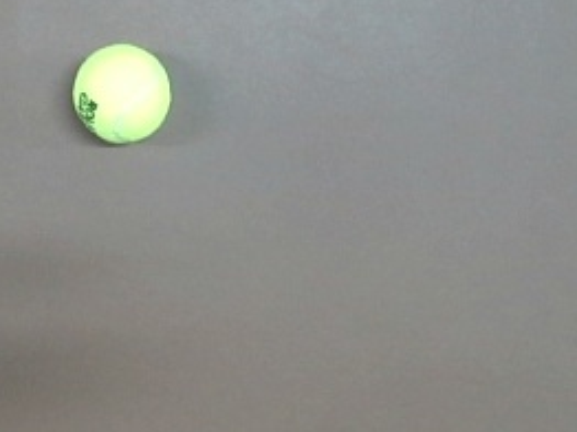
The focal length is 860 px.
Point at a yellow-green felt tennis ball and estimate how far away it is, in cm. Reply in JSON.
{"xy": [122, 95], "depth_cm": 56.7}
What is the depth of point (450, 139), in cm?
63.6
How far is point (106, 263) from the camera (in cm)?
63.6
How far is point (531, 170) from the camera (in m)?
0.64
